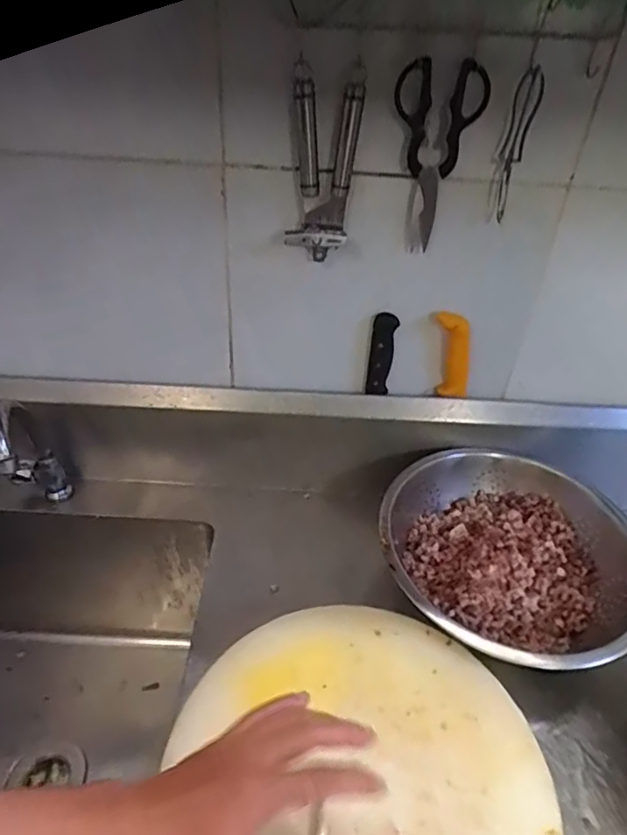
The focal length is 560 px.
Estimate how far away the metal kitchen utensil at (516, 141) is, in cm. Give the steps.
Edge pixels: (542, 69), (494, 214)
Physical size ≈ 16.3 cm
Size in pixels = √((542 − 494)² + (214 − 69)²) = 153 px
Depth = focal length × physical size / size in pixels = 560 × 16.3 / 153 = 59.7 cm
